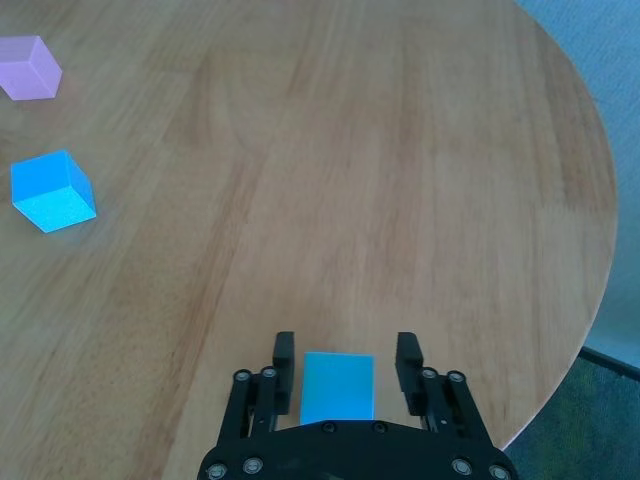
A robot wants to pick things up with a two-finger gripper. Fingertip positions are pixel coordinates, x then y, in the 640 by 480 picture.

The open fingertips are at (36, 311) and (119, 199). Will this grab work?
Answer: No

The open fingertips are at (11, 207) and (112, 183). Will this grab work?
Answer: Yes

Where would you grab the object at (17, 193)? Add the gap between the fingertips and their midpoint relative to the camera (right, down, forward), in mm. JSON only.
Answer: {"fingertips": [[16, 213], [108, 186]], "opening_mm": 54, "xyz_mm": [-156, -26, 238]}

